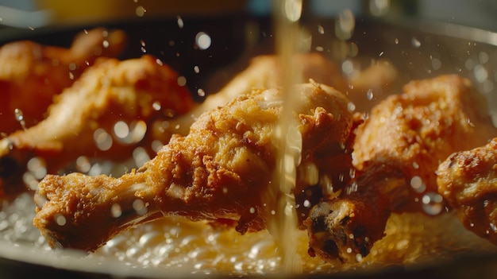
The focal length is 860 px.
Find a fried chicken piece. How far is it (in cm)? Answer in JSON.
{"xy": [195, 172], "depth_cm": 32.3}
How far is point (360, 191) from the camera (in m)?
0.344
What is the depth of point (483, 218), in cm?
33.8
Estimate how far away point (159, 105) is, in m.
0.426
